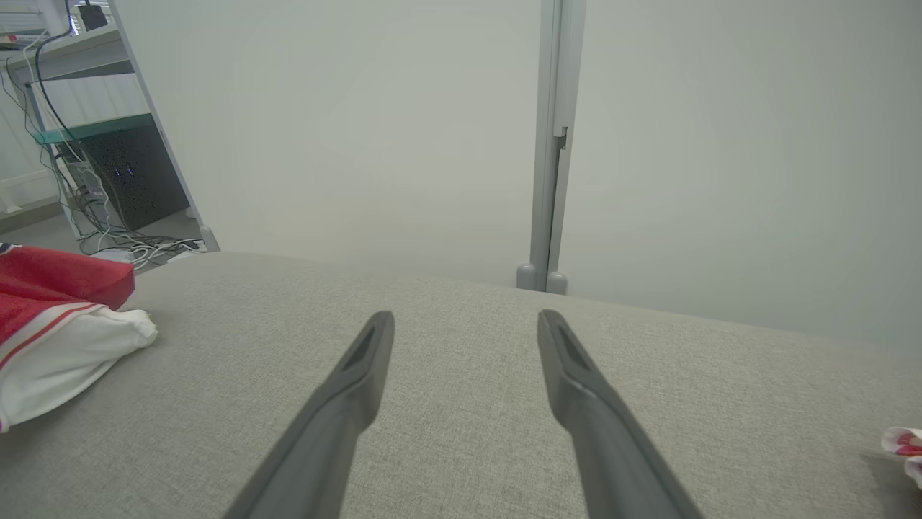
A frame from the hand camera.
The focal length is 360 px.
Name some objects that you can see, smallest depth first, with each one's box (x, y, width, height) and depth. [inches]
- white partition panel: [558, 0, 364, 347]; 19.4 in
- white partition panel: [115, 0, 426, 285]; 27.4 in
- black computer tower: [66, 125, 123, 105]; 68.7 in

